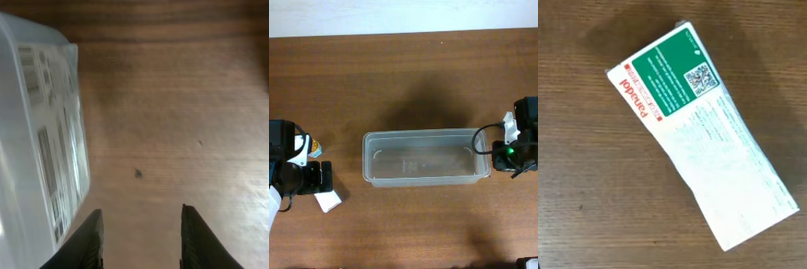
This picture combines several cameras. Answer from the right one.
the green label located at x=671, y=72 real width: 0.034 metres
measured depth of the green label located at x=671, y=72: 0.184 metres
